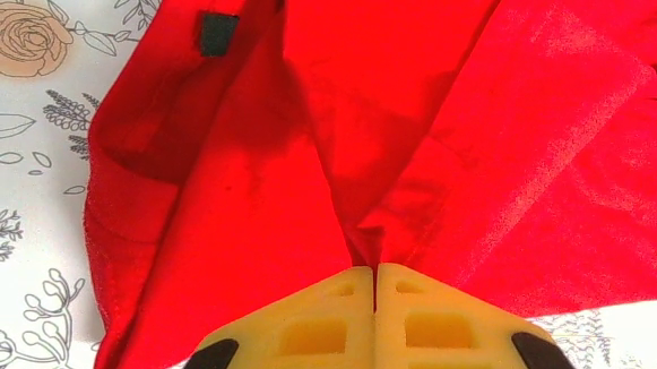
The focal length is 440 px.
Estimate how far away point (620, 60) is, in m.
0.252
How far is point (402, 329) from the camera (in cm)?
6.6
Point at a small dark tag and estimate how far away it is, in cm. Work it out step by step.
Location: (219, 31)
Edge pixels: (215, 57), (220, 14)
Size in pixels = √((220 - 215)² + (57 - 14)²) = 43 px
Actual size ≈ 1.7 cm
Distance from the camera = focal length × actual size / size in pixels = 440 × 1.7 / 43 = 17.4 cm
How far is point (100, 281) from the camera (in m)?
0.143
